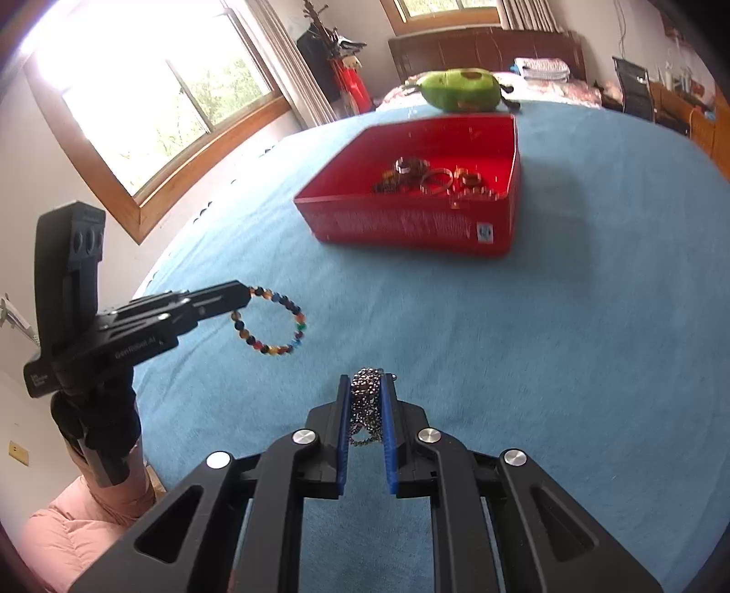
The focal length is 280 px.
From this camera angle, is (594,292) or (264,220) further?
(264,220)

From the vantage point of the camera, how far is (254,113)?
1451mm

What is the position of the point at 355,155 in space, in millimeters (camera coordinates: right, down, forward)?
(-15, -248, 397)

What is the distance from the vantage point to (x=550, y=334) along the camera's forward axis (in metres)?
0.186

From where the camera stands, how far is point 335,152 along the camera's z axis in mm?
556

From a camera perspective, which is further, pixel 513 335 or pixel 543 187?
pixel 543 187

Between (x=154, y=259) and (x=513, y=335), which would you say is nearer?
(x=513, y=335)

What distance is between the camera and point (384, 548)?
0.470 ft

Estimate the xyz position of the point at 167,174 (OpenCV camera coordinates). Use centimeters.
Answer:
(-109.5, -76.2, 112.9)

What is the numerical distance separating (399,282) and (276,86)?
7.305 ft

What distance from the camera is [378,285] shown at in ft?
0.916

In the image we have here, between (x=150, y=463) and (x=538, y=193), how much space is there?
607 mm

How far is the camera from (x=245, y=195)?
1.993 ft

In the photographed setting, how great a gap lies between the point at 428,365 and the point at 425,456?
14.4cm

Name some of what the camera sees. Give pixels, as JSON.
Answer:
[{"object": "window", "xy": [160, 105]}, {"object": "bunched silver chain necklace", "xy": [365, 403]}]

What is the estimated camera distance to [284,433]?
223mm

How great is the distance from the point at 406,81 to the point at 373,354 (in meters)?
2.636

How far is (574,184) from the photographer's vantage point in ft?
0.846
